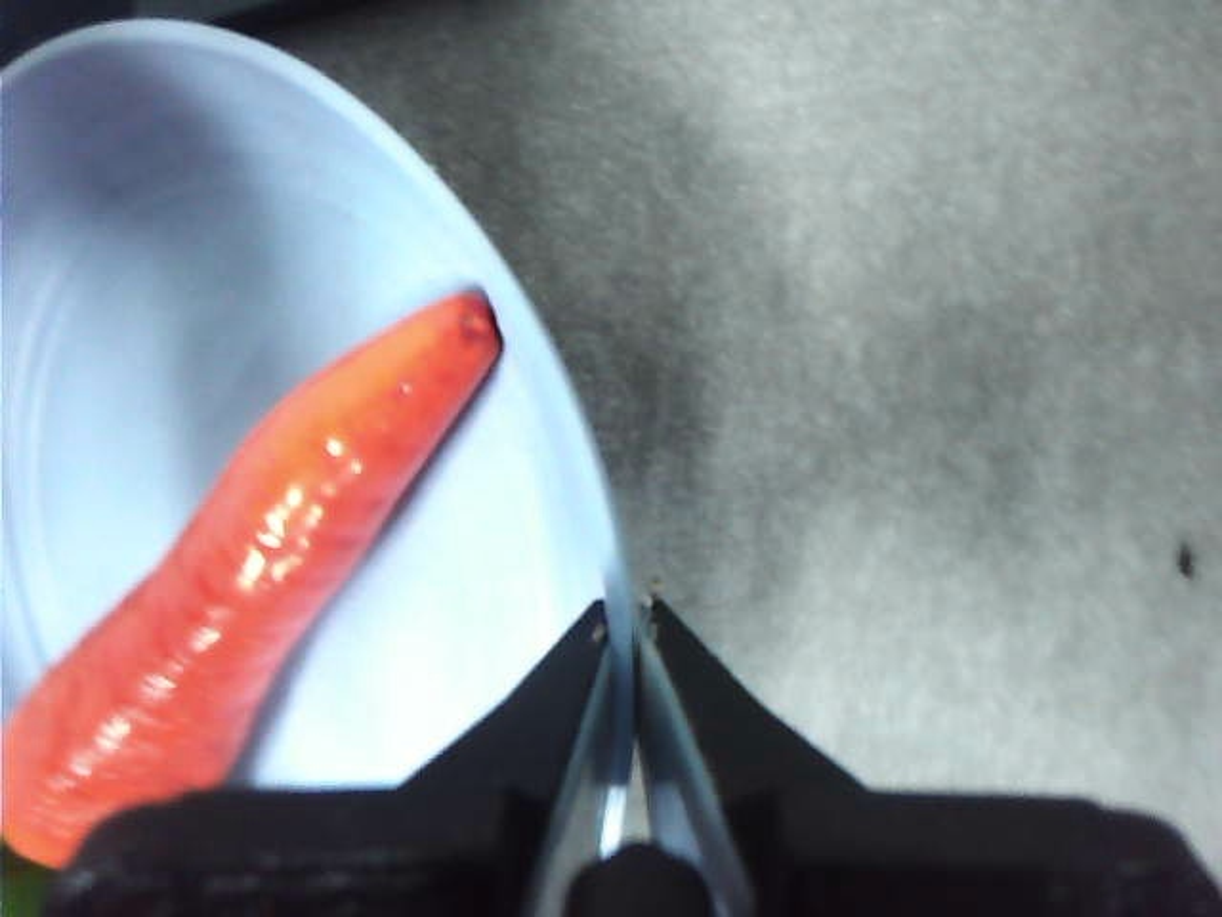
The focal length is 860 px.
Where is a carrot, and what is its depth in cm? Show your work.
Position in the image: (142, 717)
Opposite edges: (25, 854), (488, 308)
Span in pixels = sqrt((488 - 25)^2 + (854 - 308)^2) = 716 px
Real span: about 14.1 cm
Depth = focal length * real span / span in pixels = 860 * 14.1 / 716 = 16.9 cm
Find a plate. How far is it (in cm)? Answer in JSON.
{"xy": [218, 220], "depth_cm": 17.0}
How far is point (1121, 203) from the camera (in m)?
0.135
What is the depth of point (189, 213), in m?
0.171
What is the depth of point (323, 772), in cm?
17.8
